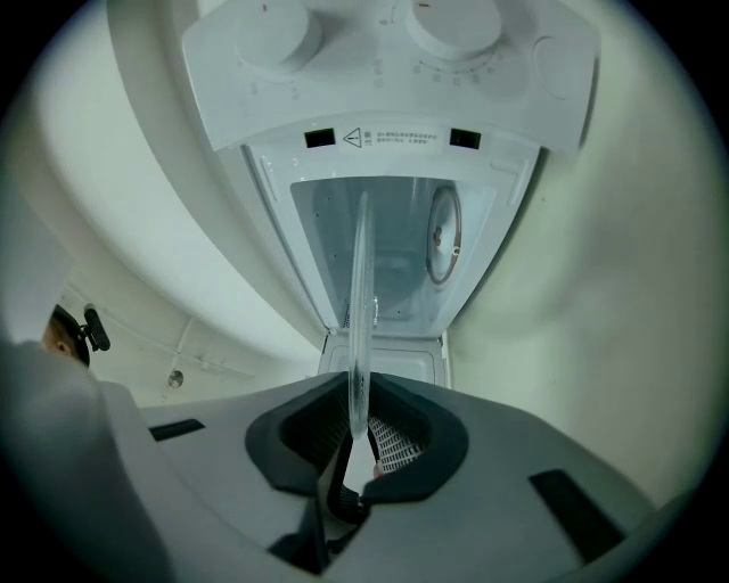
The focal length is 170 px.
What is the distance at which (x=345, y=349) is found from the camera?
0.33m

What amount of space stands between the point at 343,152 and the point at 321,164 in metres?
0.02

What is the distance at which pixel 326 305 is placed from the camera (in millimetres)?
280

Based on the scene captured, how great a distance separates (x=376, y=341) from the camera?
1.108 ft

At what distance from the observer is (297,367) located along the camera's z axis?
9.603ft

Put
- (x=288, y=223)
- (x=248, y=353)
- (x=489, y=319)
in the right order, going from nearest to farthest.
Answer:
(x=288, y=223), (x=489, y=319), (x=248, y=353)

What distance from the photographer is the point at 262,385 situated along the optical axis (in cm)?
275.1

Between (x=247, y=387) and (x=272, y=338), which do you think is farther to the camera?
(x=247, y=387)

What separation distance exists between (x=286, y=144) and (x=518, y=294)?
0.26m

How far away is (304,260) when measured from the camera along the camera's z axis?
0.662ft

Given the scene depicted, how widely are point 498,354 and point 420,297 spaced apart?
0.23m

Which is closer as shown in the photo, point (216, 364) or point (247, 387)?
point (216, 364)

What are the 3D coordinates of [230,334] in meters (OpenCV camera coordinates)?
(-1.794, 0.585, 1.921)

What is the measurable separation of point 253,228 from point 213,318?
144.4cm

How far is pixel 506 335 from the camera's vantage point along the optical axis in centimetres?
16.6

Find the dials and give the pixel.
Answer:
(273, 25)

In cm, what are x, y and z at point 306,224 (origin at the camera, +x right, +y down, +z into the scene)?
(-6.1, -6.9, 17.0)

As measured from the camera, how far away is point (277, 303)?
91.6cm
